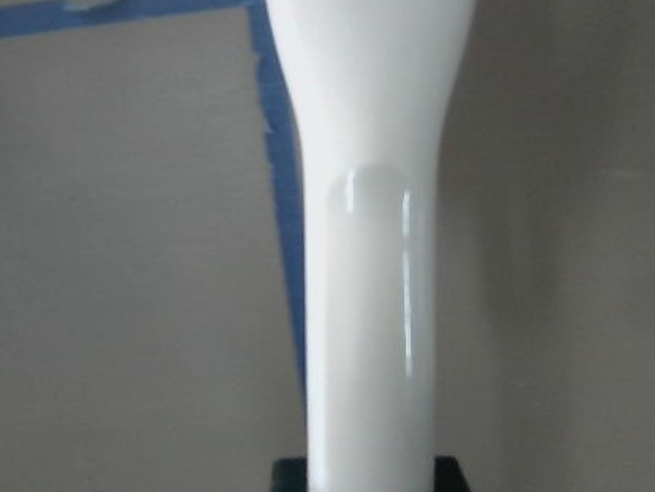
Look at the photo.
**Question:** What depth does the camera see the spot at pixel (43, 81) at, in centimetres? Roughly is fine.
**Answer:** The spot at pixel (43, 81) sits about 25 centimetres away.

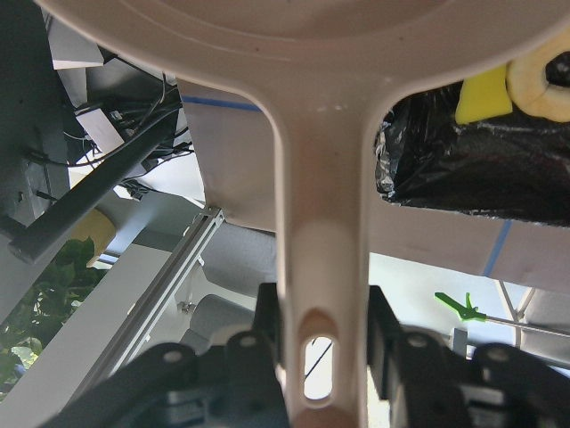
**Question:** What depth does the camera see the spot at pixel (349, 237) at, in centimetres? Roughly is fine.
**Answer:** The spot at pixel (349, 237) sits about 13 centimetres away.

